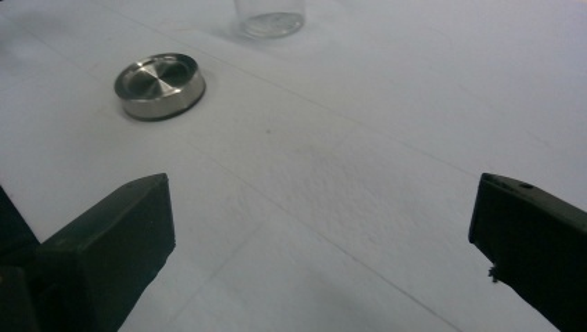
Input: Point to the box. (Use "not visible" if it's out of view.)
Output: not visible
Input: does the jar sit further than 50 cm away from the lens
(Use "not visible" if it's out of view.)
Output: no
